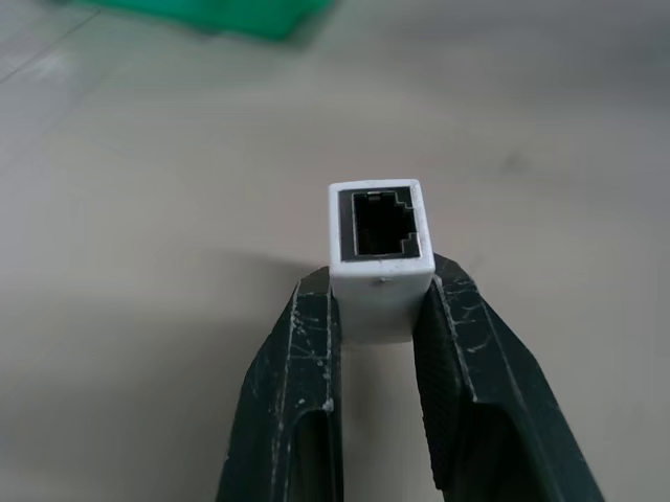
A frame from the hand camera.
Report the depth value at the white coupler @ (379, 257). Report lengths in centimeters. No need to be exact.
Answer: Approximately 8 centimeters.
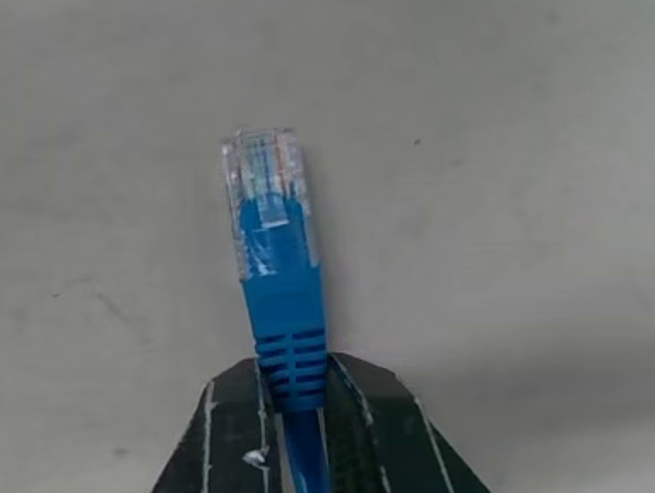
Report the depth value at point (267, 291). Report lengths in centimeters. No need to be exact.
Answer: Approximately 9 centimeters.
